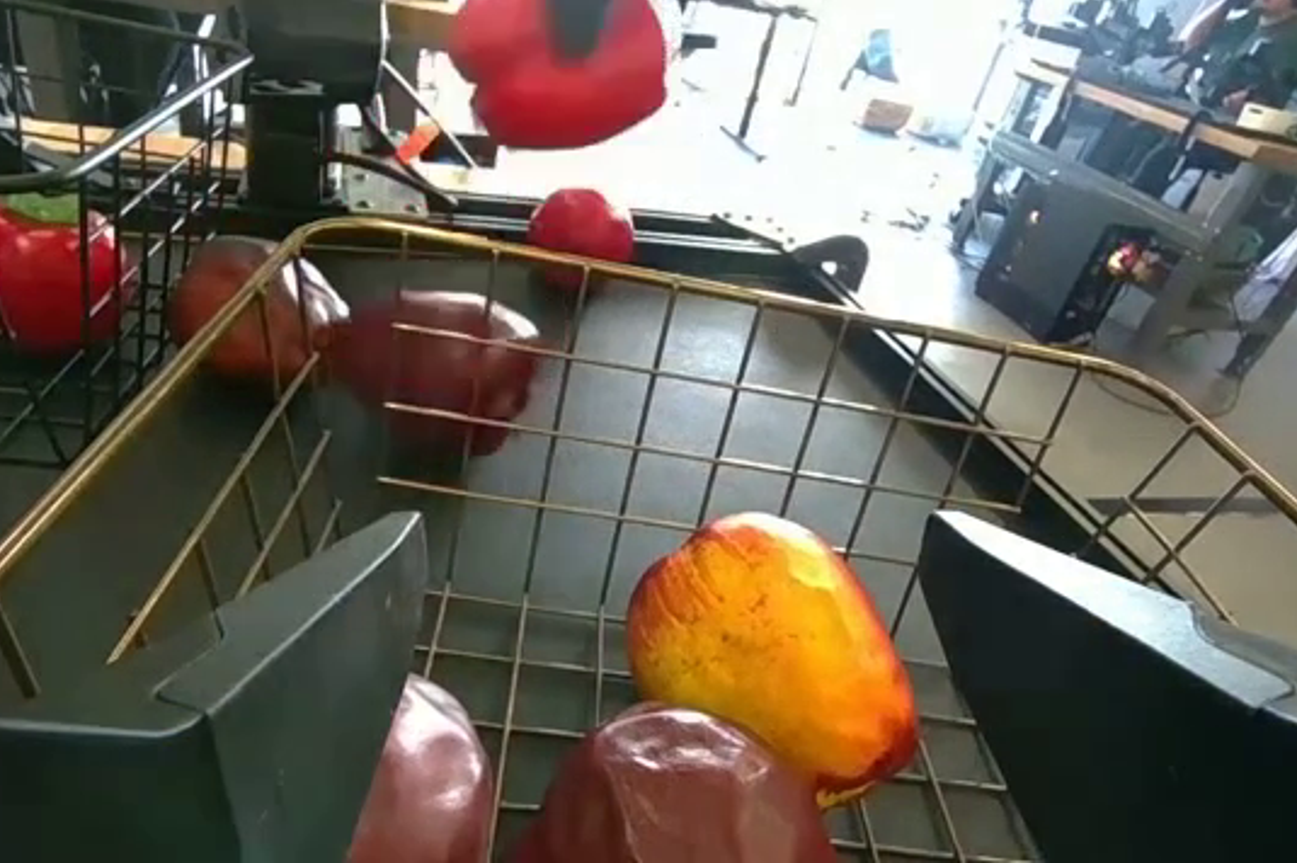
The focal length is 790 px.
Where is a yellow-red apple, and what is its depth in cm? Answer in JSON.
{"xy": [760, 643], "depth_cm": 21.4}
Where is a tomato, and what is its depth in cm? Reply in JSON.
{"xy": [23, 224], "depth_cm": 35.7}
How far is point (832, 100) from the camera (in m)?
3.918
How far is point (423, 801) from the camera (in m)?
0.164
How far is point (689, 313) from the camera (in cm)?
59.1
